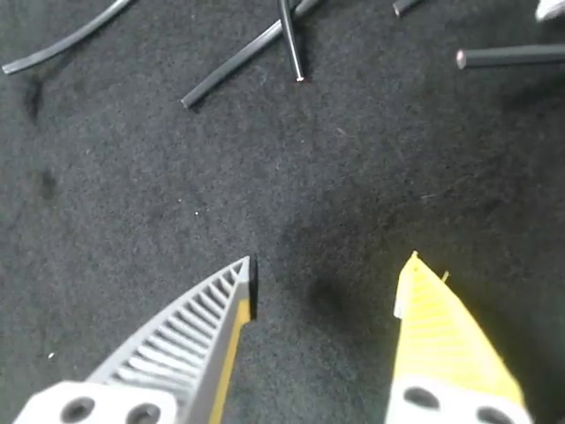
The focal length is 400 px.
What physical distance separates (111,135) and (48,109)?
3.9cm

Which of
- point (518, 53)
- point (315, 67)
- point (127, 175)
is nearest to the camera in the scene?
point (518, 53)

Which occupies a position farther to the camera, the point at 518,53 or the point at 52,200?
the point at 52,200

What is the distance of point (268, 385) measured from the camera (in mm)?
143

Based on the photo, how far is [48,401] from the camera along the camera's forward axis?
0.235ft

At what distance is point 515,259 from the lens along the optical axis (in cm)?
12.4

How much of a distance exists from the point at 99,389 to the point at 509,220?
121 millimetres

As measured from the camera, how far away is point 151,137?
0.17 meters

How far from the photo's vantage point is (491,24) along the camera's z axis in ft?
0.43

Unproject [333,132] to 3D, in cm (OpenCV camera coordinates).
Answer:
(2.2, -2.7, 14.5)

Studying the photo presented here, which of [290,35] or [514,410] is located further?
[290,35]

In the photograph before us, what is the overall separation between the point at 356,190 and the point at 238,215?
0.148ft

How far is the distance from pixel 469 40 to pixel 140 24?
0.434 ft

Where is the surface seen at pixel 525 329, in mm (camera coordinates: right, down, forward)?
(76, 37, 121)

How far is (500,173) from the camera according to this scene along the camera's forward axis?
0.418ft

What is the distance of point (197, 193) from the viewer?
16.0 cm

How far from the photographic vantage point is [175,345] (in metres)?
0.09

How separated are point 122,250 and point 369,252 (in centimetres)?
10.0

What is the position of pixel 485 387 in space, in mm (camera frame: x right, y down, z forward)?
(40, 33, 75)

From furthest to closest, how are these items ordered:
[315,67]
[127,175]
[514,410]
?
[127,175]
[315,67]
[514,410]

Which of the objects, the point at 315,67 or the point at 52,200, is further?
the point at 52,200

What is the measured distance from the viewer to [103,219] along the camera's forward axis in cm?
17.2
